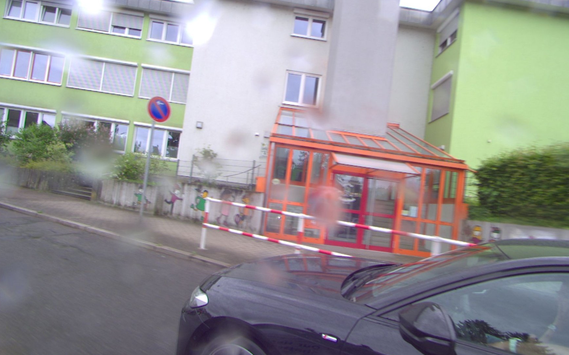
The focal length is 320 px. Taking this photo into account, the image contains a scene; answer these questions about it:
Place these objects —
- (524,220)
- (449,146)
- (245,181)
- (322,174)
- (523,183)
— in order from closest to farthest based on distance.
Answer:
(524,220) → (523,183) → (322,174) → (449,146) → (245,181)

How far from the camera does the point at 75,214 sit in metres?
9.02

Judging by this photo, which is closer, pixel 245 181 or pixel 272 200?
pixel 272 200

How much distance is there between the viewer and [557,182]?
7142 millimetres

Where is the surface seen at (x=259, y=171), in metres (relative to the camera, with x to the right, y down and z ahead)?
(-1.22, -0.26, 15.92)

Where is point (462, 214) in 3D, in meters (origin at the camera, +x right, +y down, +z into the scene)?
(5.42, 1.07, 9.60)

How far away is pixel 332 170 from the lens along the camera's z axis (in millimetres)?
9647

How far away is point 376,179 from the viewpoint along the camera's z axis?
9642mm

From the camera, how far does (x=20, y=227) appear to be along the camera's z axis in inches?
278

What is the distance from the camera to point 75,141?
15862mm

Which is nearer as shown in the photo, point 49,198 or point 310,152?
point 310,152

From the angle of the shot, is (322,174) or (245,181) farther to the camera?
(245,181)

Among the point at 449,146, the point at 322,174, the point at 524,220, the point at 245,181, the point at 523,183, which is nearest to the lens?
the point at 524,220

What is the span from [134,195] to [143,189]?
16.8 inches

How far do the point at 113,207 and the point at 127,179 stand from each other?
3.60ft

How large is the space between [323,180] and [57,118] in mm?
15989

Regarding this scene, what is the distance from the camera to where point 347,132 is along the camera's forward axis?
11.8m

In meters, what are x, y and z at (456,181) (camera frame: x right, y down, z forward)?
(6.14, 0.14, 11.28)

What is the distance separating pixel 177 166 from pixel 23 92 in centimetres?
934

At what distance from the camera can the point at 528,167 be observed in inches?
317

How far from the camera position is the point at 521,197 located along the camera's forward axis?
815 centimetres

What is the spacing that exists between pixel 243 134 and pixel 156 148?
5.91 metres

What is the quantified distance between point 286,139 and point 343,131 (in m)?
3.16
